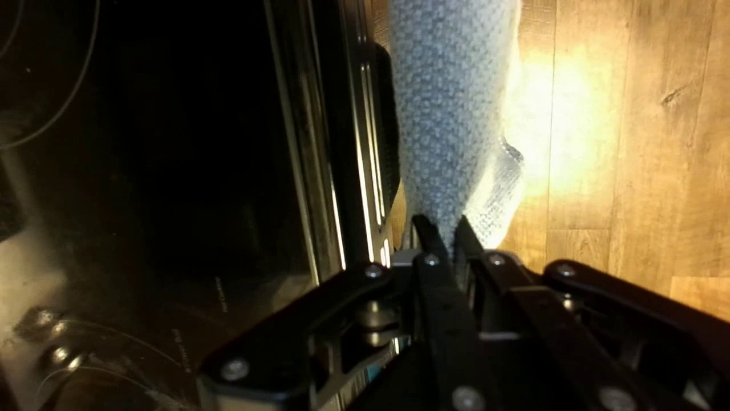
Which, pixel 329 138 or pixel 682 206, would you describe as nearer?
pixel 329 138

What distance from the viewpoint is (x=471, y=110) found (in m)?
0.162

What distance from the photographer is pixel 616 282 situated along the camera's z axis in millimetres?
116

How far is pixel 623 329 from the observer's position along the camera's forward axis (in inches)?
4.23

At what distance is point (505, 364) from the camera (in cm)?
8.9

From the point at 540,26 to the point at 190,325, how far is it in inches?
39.62

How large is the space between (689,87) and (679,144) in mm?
131

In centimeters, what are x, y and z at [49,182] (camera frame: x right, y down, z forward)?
(-18.0, -1.3, 23.6)

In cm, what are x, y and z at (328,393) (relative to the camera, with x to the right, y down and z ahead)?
(-1.0, 4.5, 10.2)

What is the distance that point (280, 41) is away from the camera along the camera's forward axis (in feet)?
0.591

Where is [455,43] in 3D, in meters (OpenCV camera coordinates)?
(0.032, -0.060, 0.155)

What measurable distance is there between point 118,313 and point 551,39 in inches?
40.48

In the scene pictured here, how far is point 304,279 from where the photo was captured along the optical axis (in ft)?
0.719

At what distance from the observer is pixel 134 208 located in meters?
0.229

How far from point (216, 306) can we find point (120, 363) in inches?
3.87

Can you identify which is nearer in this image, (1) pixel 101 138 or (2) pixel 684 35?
(1) pixel 101 138

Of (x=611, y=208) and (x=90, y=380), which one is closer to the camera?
(x=90, y=380)

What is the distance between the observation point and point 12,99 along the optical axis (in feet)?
0.728

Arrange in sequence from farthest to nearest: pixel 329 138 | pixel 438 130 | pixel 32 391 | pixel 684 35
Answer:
pixel 684 35 > pixel 32 391 > pixel 329 138 > pixel 438 130

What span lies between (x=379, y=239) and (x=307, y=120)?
0.390 feet

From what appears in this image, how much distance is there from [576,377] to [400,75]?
0.125 m

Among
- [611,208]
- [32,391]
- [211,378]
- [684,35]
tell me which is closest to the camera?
[211,378]

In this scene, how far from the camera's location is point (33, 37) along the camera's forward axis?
8.12 inches
